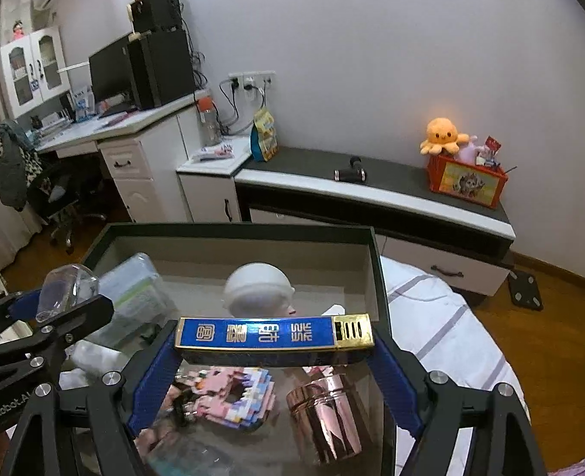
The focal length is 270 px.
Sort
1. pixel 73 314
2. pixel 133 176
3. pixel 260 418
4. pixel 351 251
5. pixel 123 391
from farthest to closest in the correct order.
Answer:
1. pixel 133 176
2. pixel 351 251
3. pixel 260 418
4. pixel 73 314
5. pixel 123 391

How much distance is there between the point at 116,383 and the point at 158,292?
0.15 m

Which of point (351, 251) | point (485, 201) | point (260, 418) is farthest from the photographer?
point (485, 201)

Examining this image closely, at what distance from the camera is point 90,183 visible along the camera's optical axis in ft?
4.52

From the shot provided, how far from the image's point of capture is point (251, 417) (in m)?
0.14

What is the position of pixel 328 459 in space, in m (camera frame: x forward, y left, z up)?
(0.103, -0.022, -0.116)

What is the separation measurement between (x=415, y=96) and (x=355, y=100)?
0.27m

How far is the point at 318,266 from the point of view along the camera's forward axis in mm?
247

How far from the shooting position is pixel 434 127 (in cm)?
85.9

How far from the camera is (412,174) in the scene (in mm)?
1049

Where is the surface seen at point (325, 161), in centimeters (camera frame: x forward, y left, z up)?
(112.7, -14.8, 33.3)

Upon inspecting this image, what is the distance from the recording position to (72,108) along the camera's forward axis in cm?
143.8

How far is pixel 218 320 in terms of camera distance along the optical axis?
101mm

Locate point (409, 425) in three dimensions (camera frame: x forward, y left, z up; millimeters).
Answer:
(60, -37, -56)

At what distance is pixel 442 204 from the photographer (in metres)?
0.89

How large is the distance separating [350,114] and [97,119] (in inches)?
59.32

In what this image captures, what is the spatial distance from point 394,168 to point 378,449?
45.10 inches

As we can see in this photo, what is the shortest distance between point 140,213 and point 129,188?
160 millimetres

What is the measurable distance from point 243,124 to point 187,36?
0.57 m

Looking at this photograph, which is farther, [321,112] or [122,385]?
[321,112]

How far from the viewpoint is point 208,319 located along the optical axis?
100 millimetres

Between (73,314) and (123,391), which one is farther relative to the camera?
(73,314)
